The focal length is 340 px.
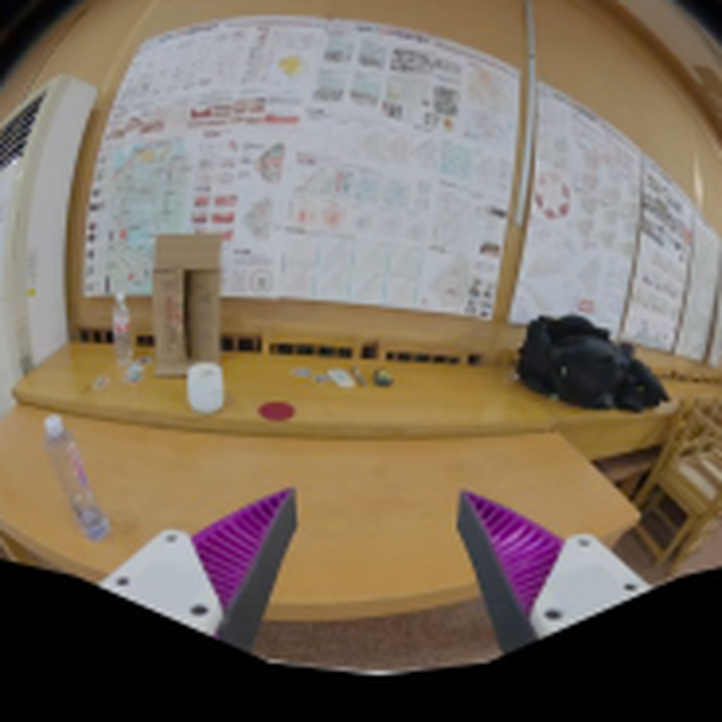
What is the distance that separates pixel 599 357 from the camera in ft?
3.16

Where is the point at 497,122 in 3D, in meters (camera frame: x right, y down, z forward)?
(0.526, -0.953, 1.024)

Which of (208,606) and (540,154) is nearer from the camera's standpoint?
(208,606)

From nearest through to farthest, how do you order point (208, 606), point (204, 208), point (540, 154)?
1. point (208, 606)
2. point (204, 208)
3. point (540, 154)

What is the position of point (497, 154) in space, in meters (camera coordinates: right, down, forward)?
(0.521, -0.815, 1.076)

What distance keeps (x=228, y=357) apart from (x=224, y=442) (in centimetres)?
45.2

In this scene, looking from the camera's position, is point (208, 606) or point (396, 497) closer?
point (208, 606)

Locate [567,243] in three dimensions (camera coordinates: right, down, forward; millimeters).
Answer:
(918, -532, 1259)

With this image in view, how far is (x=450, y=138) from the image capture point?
3.389 ft

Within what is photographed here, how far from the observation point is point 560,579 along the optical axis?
69mm

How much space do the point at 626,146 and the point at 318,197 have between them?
1705 mm

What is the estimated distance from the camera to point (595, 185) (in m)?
1.18

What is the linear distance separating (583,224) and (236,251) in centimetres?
148.6

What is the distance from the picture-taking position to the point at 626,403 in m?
1.09

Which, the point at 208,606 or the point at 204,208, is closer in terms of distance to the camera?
the point at 208,606

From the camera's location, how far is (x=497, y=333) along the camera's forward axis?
136.4 centimetres

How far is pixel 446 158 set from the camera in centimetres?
106.0

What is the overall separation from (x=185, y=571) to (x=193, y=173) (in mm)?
1247

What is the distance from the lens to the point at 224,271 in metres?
1.09

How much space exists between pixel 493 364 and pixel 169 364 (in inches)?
49.42

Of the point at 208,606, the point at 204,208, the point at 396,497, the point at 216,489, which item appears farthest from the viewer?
the point at 204,208

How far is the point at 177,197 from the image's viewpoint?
3.166 ft

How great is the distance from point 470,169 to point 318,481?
1.16m
